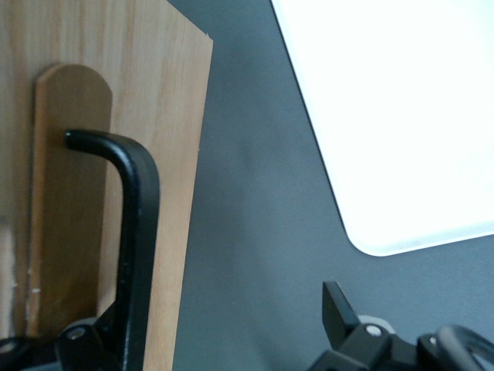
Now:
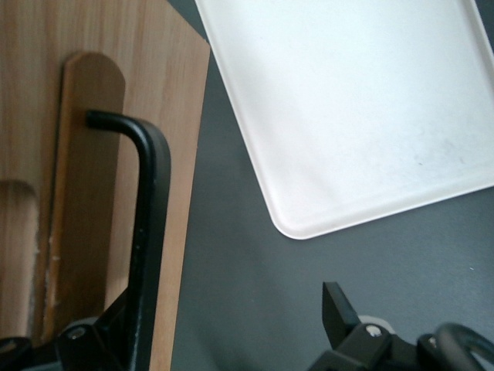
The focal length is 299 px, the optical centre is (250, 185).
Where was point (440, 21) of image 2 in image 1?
out of view
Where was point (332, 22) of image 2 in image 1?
[430, 16]
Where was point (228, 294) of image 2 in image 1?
[291, 306]
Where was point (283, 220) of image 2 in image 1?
[358, 234]
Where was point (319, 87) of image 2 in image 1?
[408, 91]
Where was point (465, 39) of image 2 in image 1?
out of view
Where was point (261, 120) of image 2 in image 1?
[338, 125]
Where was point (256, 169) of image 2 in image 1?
[330, 179]
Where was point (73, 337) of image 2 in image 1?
on the gripper
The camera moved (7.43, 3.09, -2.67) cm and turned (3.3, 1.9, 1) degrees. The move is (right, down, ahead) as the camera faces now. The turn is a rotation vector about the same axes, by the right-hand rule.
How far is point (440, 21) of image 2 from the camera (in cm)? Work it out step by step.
In image 1: out of view, so can't triangulate
Estimated depth: about 31.0 cm
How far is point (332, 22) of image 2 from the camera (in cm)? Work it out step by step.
In image 1: (430, 16)
Lens distortion: small
Corrected for the turn = (430, 16) rotated by (-3.3, -1.9, -1) degrees = (409, 38)
Disparity in x = 409 - 332 = 77 px
Pixels from centre = 409 - 250 = 159 px
Depth = (focal length * move right - pixels from centre * move ahead) / disparity = (299 * 7.43 - 159 * (-2.67)) / 77 = (2221.57 - (-424.53)) / 77 = 2646.1 / 77 = 34.4 cm
